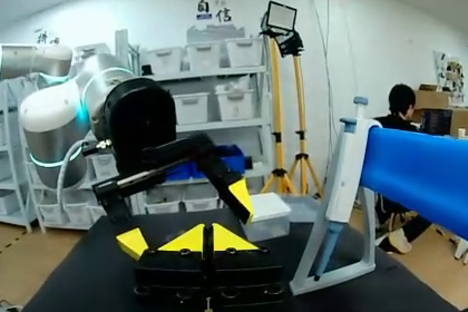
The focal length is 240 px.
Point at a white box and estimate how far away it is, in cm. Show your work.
Pixel: (191, 106)
Opposite edges: (190, 93), (193, 122)
Size in the image = √((193 - 190)² + (122 - 93)²) = 29 px
Real size ≈ 22.6 cm
Distance from the camera = focal length · real size / size in the image = 240 · 22.6 / 29 = 187.0 cm
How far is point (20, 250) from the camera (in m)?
1.50
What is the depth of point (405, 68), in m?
2.33
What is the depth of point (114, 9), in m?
2.16
